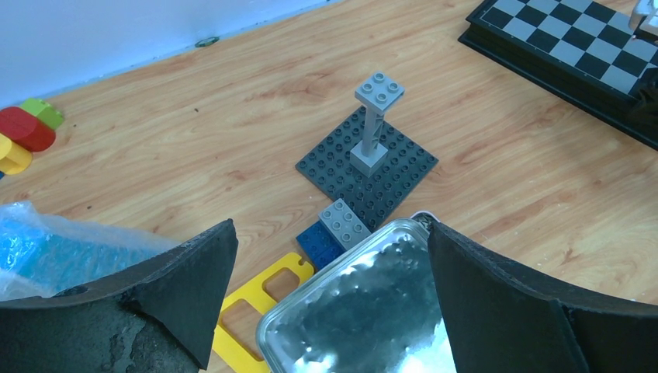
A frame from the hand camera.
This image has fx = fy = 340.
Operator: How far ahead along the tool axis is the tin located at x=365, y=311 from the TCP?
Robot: roughly 2.3 centimeters
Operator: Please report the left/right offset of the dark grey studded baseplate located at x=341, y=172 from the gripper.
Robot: right 0.9 centimeters
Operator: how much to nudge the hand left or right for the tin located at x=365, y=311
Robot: right 2.8 centimeters
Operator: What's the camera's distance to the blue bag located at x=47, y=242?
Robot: roughly 18.9 centimeters
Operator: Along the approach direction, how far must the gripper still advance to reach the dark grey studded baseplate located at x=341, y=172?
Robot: roughly 19.6 centimeters
